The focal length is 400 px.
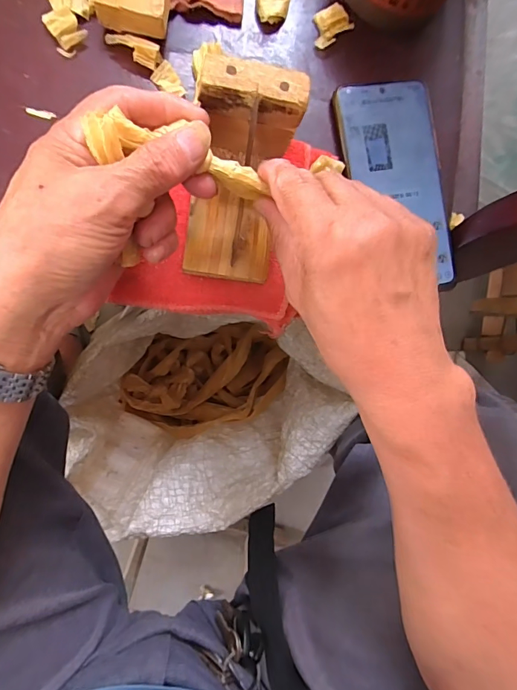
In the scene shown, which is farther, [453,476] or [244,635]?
[244,635]

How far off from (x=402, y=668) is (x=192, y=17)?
0.494 m

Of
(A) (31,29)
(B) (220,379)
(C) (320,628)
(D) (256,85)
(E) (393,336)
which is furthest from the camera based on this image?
(B) (220,379)

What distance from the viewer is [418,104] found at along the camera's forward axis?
310mm

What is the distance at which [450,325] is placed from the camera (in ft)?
2.589

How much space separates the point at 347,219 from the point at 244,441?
1.333ft

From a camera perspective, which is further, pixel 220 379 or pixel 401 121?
pixel 220 379

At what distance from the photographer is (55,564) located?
324mm

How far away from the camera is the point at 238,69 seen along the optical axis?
8.44 inches

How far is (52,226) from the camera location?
0.579 feet

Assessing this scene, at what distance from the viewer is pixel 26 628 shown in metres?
0.290

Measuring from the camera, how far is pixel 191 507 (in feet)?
1.520

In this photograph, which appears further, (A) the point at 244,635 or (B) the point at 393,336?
(A) the point at 244,635

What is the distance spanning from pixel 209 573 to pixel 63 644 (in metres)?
0.461

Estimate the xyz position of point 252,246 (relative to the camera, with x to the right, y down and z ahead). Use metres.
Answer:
(-0.004, -0.068, 0.277)

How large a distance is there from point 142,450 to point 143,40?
0.439 meters

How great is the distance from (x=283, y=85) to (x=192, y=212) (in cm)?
9.6

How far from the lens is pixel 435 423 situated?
19.5 centimetres

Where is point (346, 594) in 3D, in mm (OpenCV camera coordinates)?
(68, 194, 309)

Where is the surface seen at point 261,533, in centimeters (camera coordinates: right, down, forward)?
(0.4, 20.1, 42.4)

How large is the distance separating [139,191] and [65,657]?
0.348 metres

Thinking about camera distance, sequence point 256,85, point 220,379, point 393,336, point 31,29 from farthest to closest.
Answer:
1. point 220,379
2. point 31,29
3. point 256,85
4. point 393,336

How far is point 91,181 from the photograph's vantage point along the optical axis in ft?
0.588
